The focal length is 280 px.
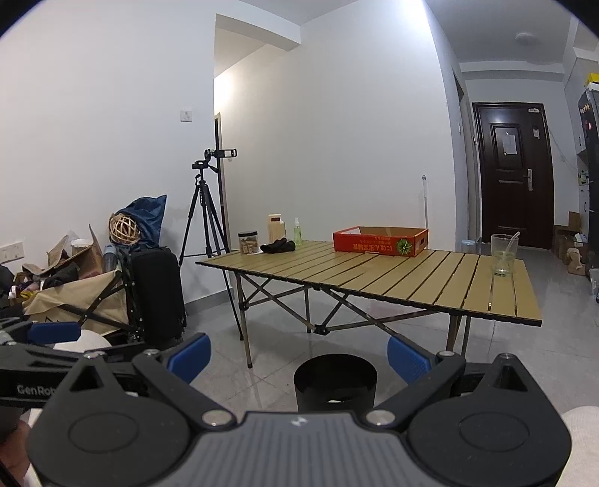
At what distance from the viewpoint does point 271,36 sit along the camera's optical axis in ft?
6.728

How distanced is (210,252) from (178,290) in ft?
1.130

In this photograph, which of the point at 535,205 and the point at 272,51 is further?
the point at 535,205

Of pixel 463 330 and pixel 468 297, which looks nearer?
pixel 468 297

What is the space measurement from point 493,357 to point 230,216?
136.77 inches

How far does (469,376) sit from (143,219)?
158.6 centimetres

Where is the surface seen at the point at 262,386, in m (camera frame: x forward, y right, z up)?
(1.063, -0.156, -0.474)

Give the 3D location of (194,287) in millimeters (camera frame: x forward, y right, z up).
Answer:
(1884, -758, -117)

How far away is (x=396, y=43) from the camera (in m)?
1.661

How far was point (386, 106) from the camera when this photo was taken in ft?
6.375

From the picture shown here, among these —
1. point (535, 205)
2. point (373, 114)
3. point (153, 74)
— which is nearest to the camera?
point (153, 74)

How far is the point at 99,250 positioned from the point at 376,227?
131.1 cm

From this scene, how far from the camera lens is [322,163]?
2.511 meters

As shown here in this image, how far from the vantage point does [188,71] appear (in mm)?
1516

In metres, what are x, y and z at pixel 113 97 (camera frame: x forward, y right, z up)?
(1.179, -1.162, 1.074)

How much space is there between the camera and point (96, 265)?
40.05 inches

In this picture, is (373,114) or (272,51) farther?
(272,51)

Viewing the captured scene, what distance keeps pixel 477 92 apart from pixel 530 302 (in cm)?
432.1

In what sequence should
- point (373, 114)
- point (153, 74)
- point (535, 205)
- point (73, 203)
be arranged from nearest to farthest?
point (73, 203) < point (153, 74) < point (373, 114) < point (535, 205)

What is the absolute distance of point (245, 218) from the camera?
137.20 inches

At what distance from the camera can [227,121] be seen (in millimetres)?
3321

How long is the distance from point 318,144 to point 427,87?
1.180m

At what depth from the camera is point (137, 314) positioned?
1033 mm
